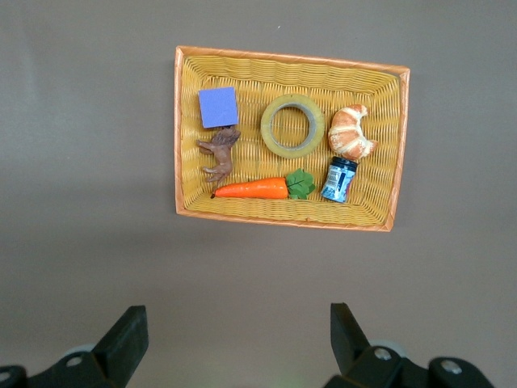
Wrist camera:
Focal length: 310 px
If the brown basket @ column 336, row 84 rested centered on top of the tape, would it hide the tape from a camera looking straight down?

Yes

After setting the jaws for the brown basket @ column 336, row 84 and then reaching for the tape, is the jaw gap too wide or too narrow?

Too wide

